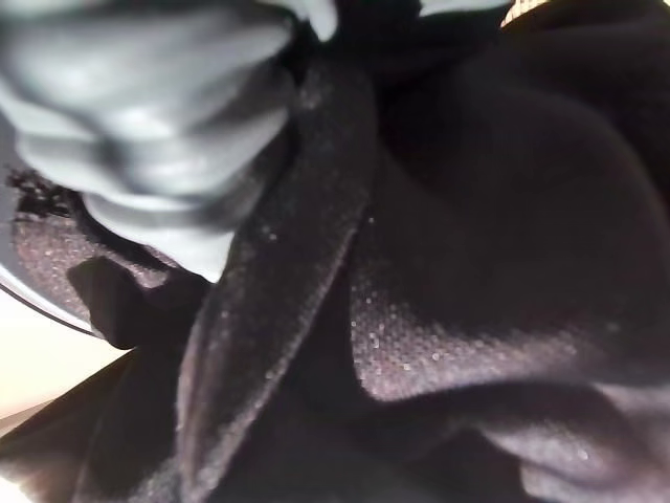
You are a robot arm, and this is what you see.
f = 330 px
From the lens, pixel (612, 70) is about 68 millimetres away.
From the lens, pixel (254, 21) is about 46 millimetres away.
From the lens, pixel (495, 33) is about 71 millimetres away.
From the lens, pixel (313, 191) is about 57 millimetres away.
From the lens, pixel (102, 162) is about 54 millimetres away.
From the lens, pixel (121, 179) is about 55 millimetres away.
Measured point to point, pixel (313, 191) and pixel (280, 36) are 23 millimetres apart.
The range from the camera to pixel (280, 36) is 50 millimetres.
